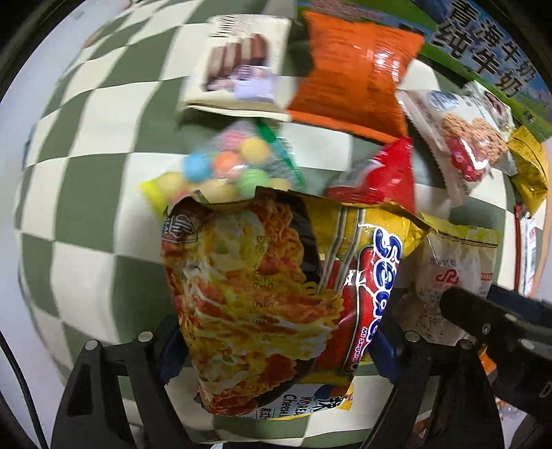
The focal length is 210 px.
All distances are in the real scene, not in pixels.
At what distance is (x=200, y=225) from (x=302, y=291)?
3.9cm

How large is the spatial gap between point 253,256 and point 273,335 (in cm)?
2.8

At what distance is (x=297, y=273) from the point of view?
6.8 cm

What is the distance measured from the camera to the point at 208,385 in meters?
0.064

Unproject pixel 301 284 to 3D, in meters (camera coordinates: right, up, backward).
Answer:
(0.008, -0.016, -0.067)

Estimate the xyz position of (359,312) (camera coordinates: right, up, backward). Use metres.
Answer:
(0.029, -0.027, -0.067)

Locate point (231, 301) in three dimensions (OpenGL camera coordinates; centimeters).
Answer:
(-1.5, -2.1, -6.4)

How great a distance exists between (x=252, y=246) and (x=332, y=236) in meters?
0.026

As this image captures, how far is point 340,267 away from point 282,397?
6.2 centimetres

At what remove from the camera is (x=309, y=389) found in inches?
2.82

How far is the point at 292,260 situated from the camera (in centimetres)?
6.8

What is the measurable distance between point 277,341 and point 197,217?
0.050 metres

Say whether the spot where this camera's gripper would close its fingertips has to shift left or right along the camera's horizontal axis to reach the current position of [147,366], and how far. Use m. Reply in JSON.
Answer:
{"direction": "left", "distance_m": 0.044}

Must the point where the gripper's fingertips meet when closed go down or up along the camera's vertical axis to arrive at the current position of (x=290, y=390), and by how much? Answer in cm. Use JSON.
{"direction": "down", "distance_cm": 3.0}

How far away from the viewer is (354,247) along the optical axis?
0.219 ft

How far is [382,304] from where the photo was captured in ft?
0.226

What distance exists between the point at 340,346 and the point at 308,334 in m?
0.014

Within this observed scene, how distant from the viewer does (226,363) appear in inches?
2.61

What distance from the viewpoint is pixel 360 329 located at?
2.62 inches

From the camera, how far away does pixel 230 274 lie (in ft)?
0.213

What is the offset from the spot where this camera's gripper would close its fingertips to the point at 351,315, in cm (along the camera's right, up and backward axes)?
(2.5, 0.7, 6.4)

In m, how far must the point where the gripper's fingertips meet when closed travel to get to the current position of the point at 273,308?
0.066
